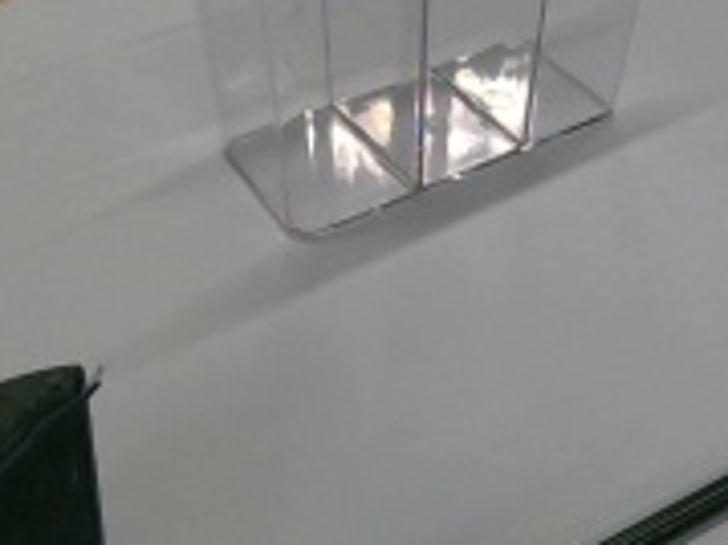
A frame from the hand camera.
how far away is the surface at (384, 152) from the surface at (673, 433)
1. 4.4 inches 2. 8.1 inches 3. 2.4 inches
1

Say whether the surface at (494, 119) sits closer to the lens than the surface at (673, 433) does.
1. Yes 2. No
2

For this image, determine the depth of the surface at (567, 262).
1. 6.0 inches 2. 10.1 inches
2

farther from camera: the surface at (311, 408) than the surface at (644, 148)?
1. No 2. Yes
1

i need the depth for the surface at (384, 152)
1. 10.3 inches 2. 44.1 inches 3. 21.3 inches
1

